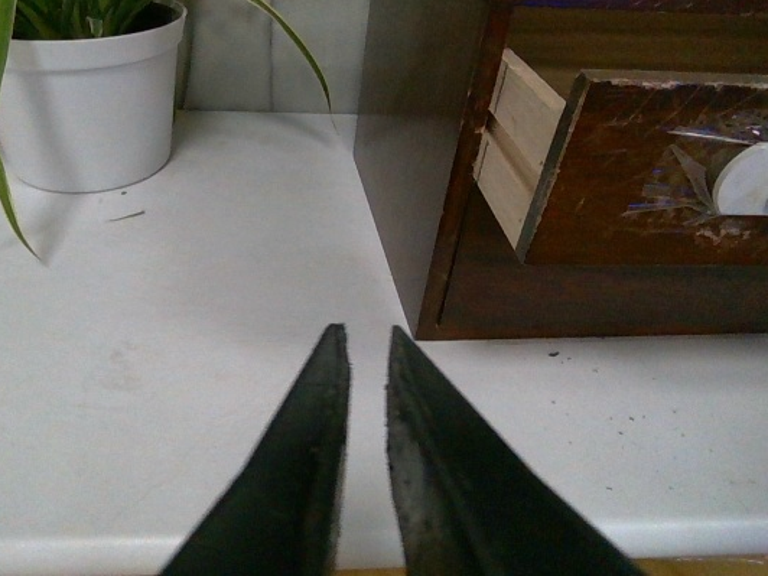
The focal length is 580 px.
depth from camera for the drawer located at [602, 175]
(Unit: m)
Answer: Its depth is about 0.191 meters.
Check: the drawer located at [602, 175] lies to the left of the end effector?
Answer: no
